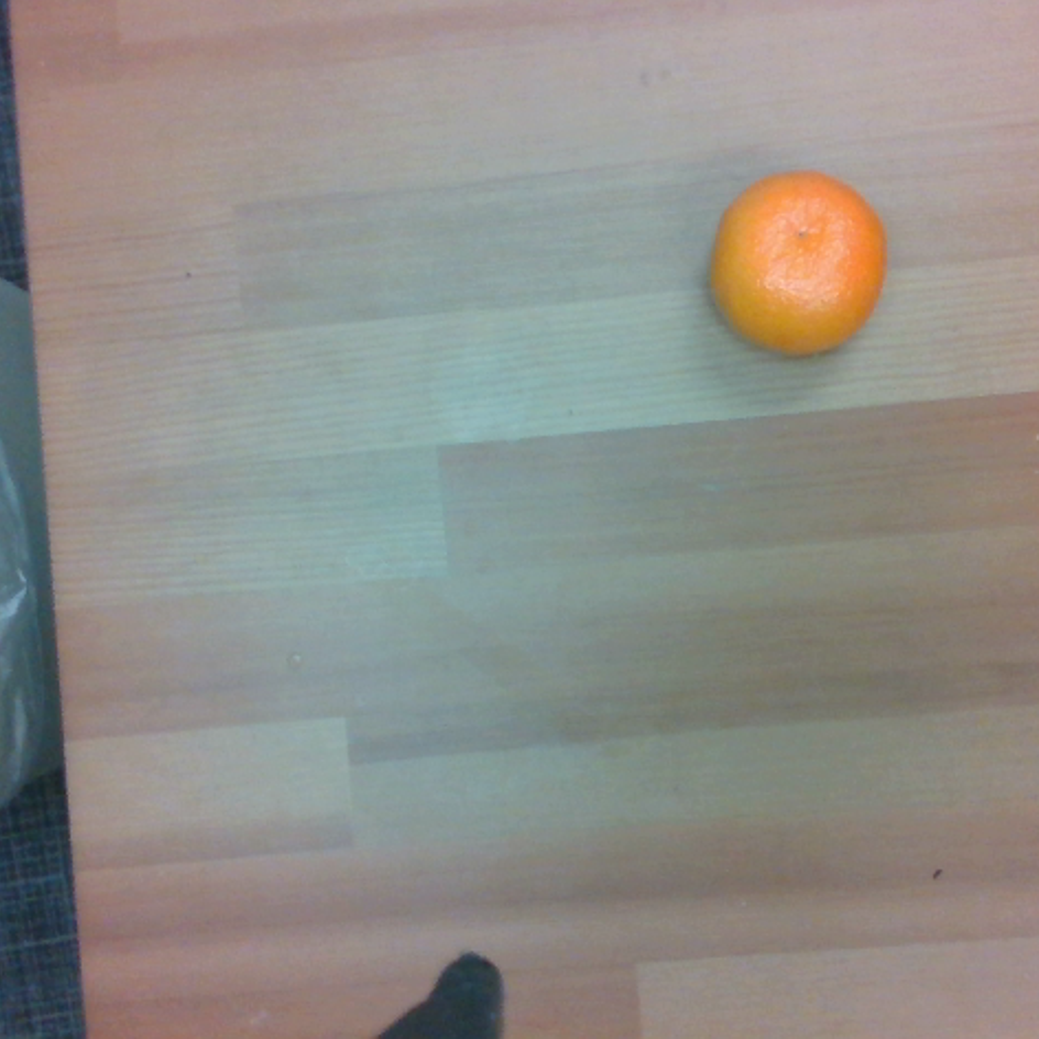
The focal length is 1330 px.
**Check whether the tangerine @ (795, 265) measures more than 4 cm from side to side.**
yes

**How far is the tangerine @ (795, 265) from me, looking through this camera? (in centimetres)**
Roughly 39.6 cm.

